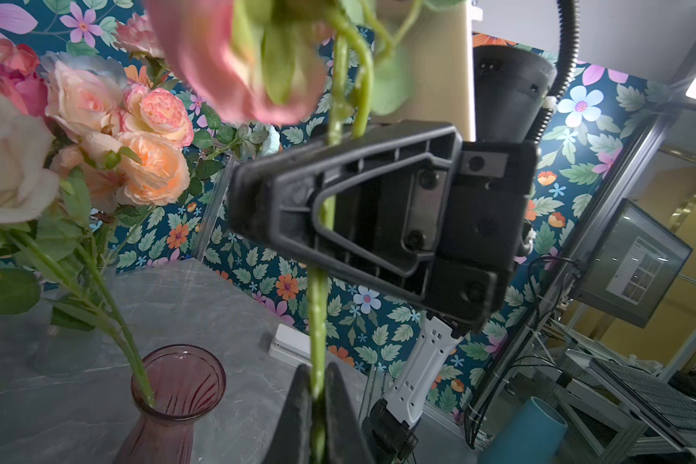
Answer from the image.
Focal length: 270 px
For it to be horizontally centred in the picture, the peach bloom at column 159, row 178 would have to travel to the right.
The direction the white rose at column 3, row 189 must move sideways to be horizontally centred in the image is right.
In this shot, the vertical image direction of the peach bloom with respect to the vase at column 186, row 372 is up.
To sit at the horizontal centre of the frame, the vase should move right.
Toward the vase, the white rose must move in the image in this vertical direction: down.
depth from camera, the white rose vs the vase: closer
